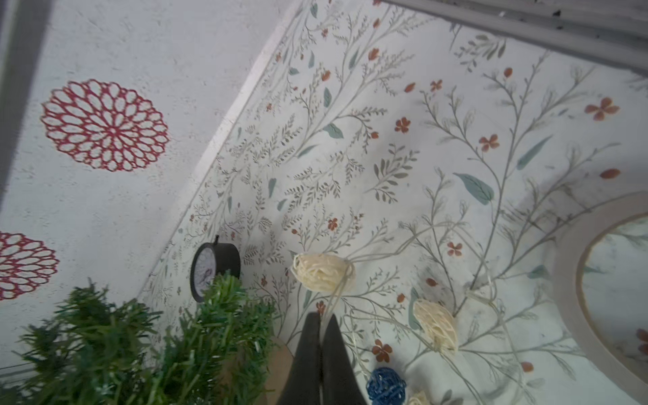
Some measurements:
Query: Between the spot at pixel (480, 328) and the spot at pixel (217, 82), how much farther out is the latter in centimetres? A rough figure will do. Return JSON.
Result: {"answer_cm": 29}
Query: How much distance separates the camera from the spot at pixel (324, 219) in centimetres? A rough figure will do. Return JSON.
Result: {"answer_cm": 28}
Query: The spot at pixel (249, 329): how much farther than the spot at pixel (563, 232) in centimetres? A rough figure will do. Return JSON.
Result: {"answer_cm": 5}
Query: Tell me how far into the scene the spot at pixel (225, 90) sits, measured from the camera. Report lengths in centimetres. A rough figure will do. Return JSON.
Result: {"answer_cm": 48}
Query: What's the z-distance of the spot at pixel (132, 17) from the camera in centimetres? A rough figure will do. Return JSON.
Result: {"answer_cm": 35}
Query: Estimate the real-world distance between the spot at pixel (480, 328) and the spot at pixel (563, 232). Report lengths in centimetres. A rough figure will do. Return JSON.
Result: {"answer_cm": 8}
